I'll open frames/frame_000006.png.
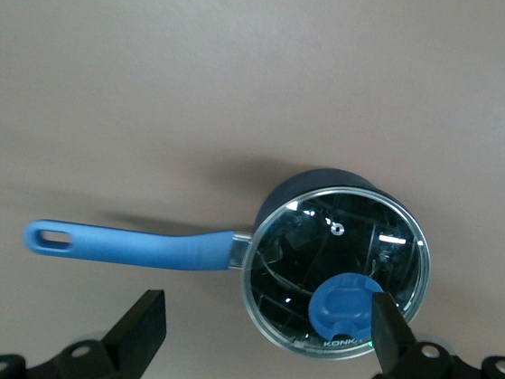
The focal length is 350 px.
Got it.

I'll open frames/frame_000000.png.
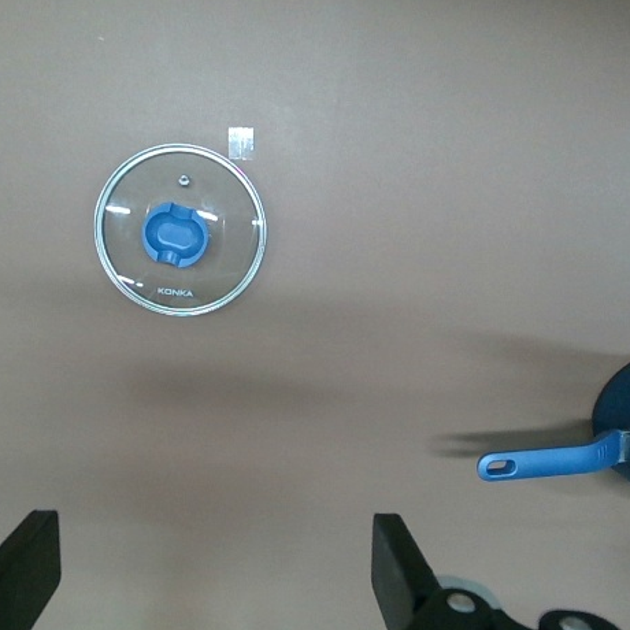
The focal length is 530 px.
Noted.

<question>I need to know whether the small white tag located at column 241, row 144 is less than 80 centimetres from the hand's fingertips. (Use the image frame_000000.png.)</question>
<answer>yes</answer>
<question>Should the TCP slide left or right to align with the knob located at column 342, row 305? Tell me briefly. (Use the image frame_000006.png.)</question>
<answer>right</answer>
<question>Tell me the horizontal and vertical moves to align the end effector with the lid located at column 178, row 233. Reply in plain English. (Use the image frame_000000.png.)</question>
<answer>Needs 5.7 centimetres left and 11.4 centimetres up to point at the lid located at column 178, row 233.</answer>
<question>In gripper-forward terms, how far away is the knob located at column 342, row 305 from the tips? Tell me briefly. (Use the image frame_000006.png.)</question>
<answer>About 9.4 centimetres, forward only.</answer>
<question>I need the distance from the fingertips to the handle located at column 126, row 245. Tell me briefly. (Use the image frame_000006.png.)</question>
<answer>The gap is 17.1 centimetres.</answer>
